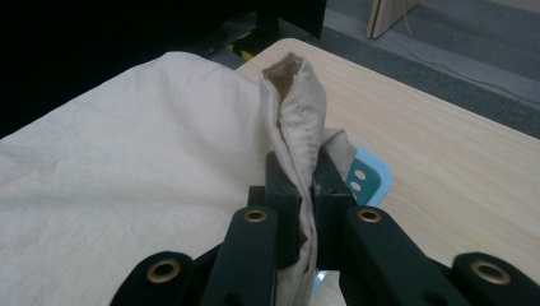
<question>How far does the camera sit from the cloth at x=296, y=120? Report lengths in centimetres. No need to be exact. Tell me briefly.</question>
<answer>The distance between the lens and the cloth at x=296, y=120 is 9 cm.</answer>
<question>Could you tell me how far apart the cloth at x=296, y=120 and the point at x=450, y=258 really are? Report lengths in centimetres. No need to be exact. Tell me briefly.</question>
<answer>Straight-line distance, the cloth at x=296, y=120 to the point at x=450, y=258: 23 cm.</answer>
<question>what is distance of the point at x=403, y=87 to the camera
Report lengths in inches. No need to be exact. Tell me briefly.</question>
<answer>The point at x=403, y=87 is at a depth of 14 in.</answer>
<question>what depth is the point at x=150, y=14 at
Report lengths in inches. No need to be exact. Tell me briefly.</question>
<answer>The point at x=150, y=14 lies at roughly 41 in from the camera.</answer>
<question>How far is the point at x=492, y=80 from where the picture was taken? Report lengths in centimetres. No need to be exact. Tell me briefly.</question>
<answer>The point at x=492, y=80 sits 137 cm from the camera.</answer>
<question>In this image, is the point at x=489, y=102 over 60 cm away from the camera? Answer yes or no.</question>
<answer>Yes.</answer>
